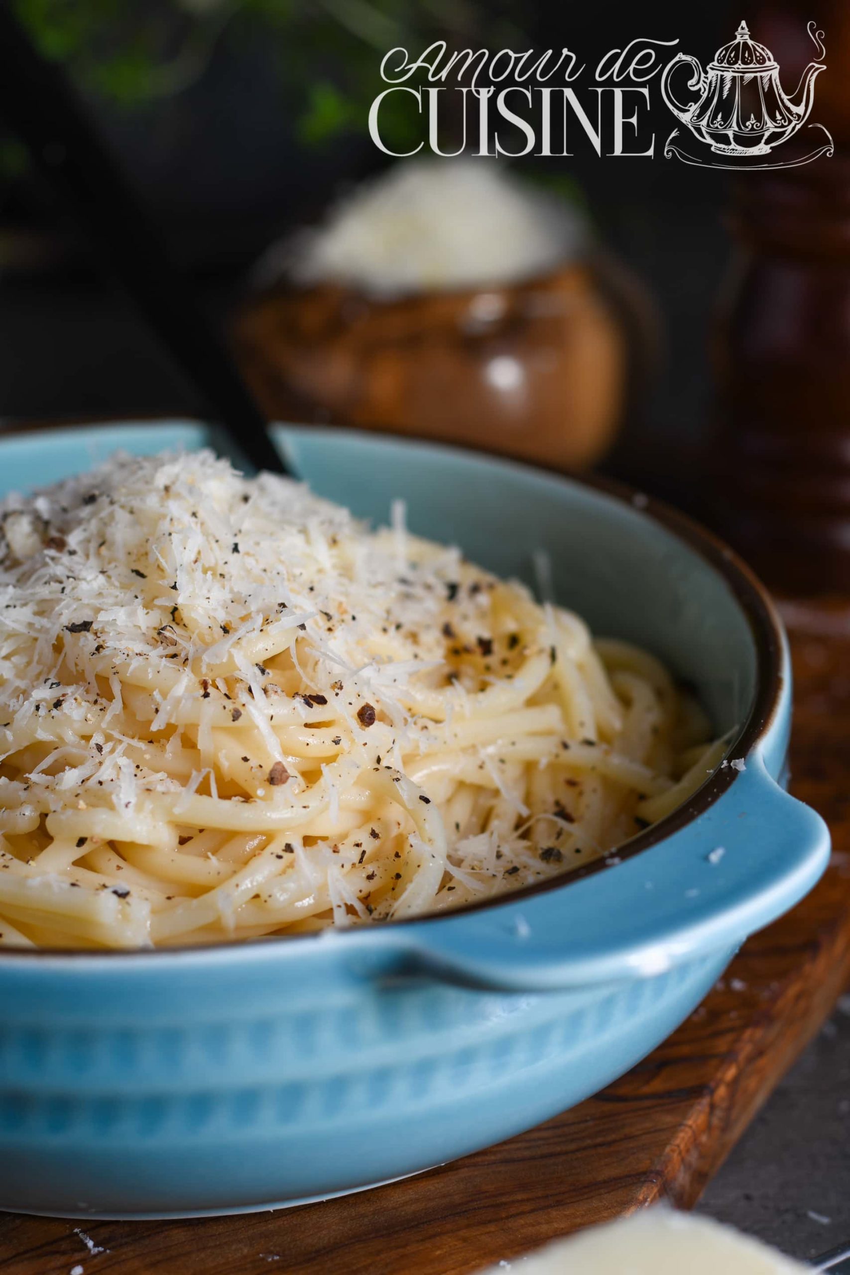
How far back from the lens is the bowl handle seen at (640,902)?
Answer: ~36 centimeters.
